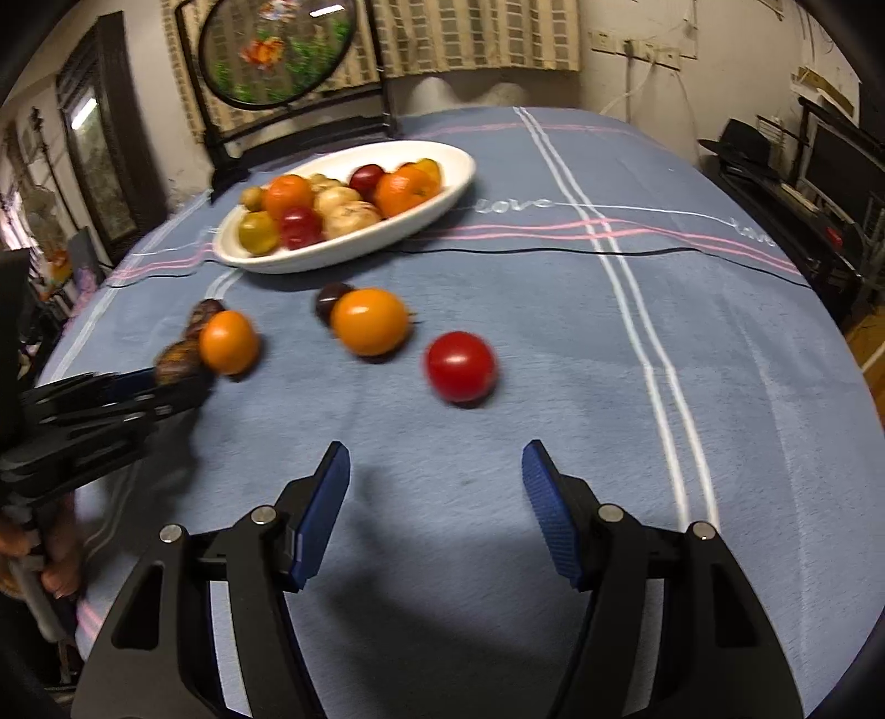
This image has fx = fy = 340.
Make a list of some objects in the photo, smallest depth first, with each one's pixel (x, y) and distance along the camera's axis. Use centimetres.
- red tomato: [460, 366], 13.8 cm
- orange fruit: [370, 322], 16.1 cm
- orange fruit: [229, 343], 16.9 cm
- dark brown fruit: [325, 300], 18.3 cm
- dark brown fruit: [204, 310], 20.6 cm
- orange fruit: [406, 188], 22.3 cm
- beige potato: [350, 217], 22.4 cm
- dark red fruit: [300, 227], 23.0 cm
- orange fruit: [286, 192], 23.9 cm
- beige potato: [325, 202], 24.4 cm
- yellow fruit: [258, 234], 24.8 cm
- orange fruit: [432, 168], 25.7 cm
- yellow fruit: [252, 198], 25.9 cm
- dark red fruit: [365, 180], 26.4 cm
- white oval plate: [458, 167], 28.3 cm

